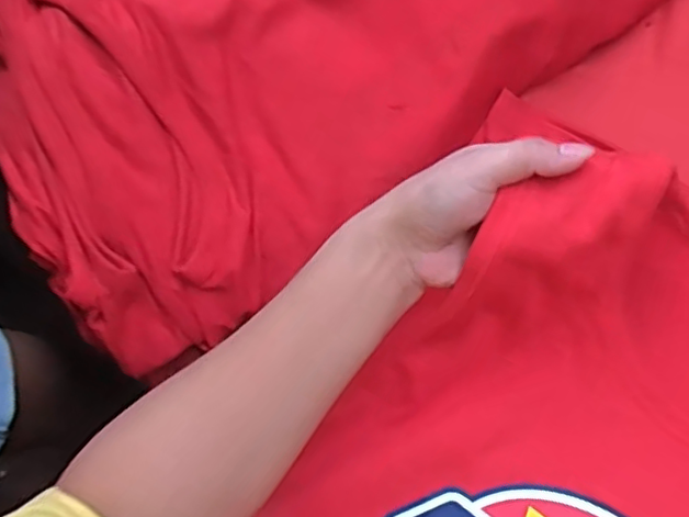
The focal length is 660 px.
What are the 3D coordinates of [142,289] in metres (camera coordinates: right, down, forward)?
(-0.120, 0.018, 0.447)

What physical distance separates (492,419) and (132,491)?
0.639 feet

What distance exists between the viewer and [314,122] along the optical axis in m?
0.458

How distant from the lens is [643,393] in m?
0.382

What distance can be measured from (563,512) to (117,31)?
40.2 centimetres

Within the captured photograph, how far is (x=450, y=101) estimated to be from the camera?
454mm

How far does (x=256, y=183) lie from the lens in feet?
1.511

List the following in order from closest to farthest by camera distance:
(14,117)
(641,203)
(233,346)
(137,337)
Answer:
(641,203) → (233,346) → (137,337) → (14,117)

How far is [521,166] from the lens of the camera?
31.3 cm

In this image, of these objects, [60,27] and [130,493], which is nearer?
[130,493]

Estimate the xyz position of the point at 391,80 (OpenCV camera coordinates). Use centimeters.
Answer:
(3.5, -12.4, 45.7)

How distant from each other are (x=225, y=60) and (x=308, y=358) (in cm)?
22.2

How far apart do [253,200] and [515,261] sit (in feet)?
0.641

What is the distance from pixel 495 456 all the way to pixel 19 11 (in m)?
0.435

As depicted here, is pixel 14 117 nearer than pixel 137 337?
No

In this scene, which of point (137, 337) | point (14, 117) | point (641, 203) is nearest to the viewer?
point (641, 203)

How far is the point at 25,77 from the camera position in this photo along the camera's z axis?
1.594 feet

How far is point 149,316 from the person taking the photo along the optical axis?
452 mm

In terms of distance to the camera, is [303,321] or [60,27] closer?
[303,321]

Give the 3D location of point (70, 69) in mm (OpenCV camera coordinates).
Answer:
(-164, -119, 455)

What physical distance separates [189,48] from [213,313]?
0.565ft

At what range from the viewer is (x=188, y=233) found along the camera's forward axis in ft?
1.483

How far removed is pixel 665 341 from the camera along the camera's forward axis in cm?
38.1
